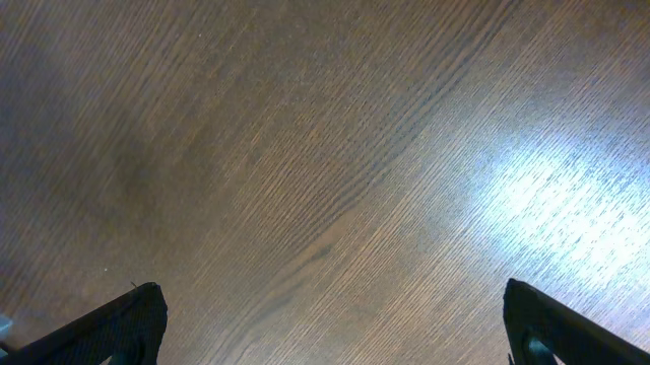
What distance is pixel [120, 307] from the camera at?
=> Somewhere near 3.0 in.
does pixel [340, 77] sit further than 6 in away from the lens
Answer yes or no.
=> yes
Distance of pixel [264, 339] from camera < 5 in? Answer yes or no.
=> no
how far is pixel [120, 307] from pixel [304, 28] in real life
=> My estimate is 8.4 in.
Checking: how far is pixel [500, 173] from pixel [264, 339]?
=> Somewhere around 9.0 in.
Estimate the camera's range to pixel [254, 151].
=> It's roughly 9.8 in from the lens.
